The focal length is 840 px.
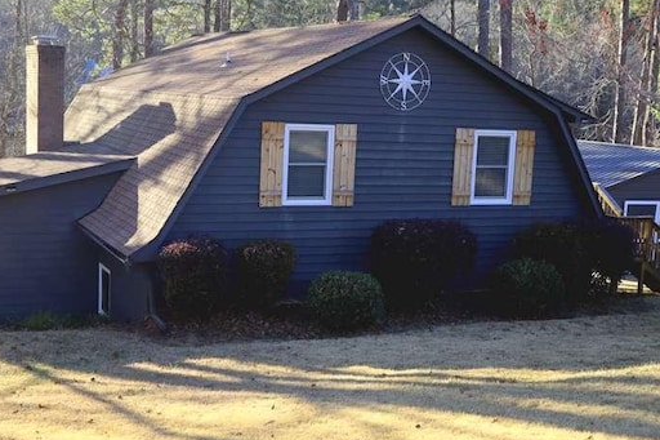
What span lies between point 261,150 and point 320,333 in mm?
3068

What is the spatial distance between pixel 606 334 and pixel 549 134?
4.25 metres

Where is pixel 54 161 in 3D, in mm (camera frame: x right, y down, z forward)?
(-5053, -1065, 15276)

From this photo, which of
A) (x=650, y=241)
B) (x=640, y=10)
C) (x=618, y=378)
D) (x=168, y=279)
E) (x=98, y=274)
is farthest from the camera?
(x=640, y=10)

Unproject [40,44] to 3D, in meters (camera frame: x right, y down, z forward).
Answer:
(-6.32, -3.83, 18.16)

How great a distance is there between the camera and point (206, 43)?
836 inches

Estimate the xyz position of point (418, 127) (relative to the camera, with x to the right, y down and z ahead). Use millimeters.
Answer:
(1534, -1614, 14628)

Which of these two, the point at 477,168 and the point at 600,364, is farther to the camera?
the point at 477,168

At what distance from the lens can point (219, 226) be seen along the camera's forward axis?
43.8 ft

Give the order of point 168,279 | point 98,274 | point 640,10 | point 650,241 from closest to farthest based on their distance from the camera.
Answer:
point 168,279 → point 98,274 → point 650,241 → point 640,10

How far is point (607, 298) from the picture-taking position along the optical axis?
16.1 m

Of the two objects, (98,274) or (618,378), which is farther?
(98,274)

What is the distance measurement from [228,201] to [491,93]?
17.1ft

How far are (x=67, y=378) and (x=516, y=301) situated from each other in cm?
785

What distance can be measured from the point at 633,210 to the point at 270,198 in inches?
449

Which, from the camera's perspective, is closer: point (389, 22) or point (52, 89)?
point (389, 22)

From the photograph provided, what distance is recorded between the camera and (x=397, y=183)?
14638 millimetres

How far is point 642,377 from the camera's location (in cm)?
917

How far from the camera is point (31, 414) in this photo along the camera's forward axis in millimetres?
8133

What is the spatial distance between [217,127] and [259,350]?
3.62m

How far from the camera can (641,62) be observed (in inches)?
1488

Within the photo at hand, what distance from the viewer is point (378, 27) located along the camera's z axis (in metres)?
14.4

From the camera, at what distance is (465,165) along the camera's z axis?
1506 cm
